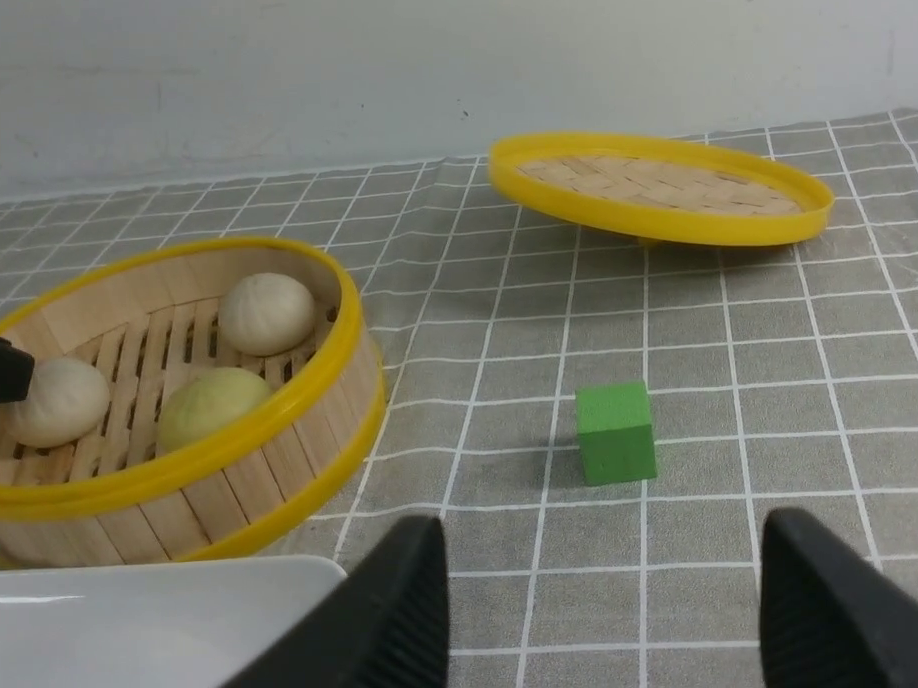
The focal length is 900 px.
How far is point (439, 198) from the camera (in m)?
0.715
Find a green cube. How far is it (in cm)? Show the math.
Location: (613, 406)
Edge pixels: (609, 385), (620, 481)
Size in the image = sqrt((620 - 609)^2 + (481 - 385)^2) = 97 px
Physical size ≈ 4.5 cm
Distance from the camera = focal length * physical size / size in the image = 900 * 4.5 / 97 = 41.8 cm
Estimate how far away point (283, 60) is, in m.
0.746
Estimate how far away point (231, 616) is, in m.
0.388
